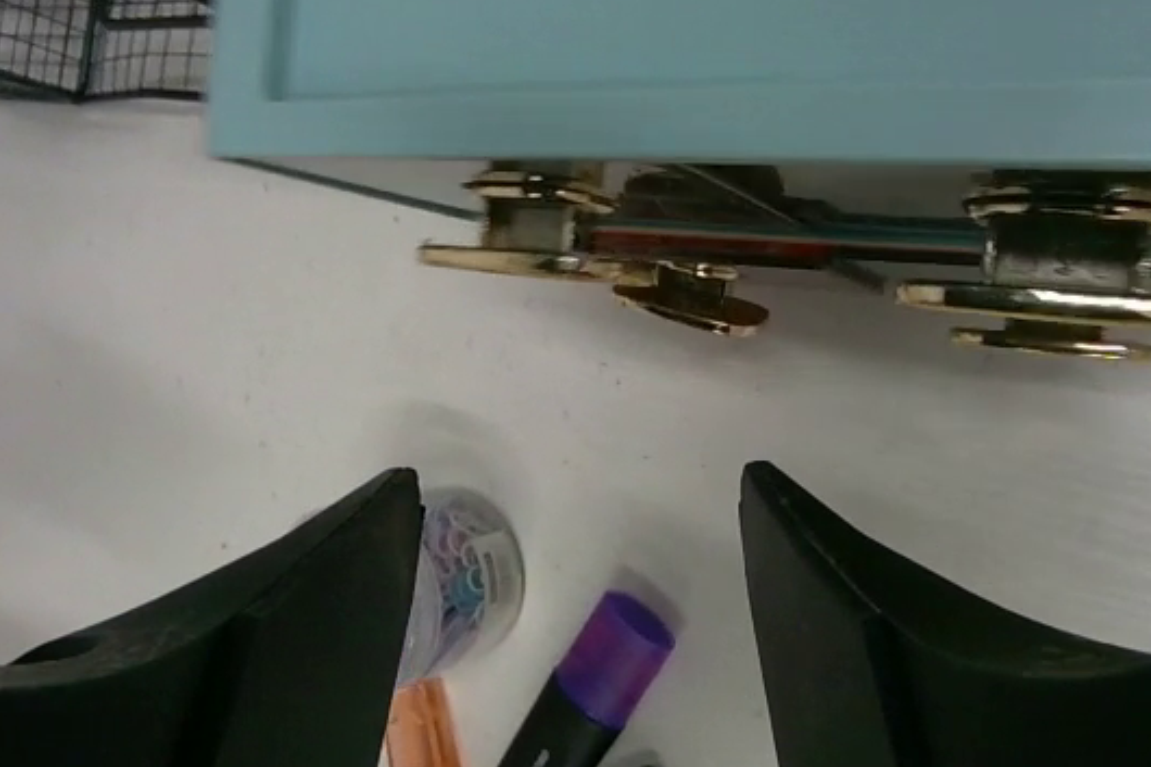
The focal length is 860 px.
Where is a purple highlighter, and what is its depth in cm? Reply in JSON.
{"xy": [585, 707], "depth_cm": 25.2}
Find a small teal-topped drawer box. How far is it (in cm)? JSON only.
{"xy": [1052, 5], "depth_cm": 7.9}
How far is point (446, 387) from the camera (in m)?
0.296
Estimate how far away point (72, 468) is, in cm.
40.1
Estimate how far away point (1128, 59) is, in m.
0.076
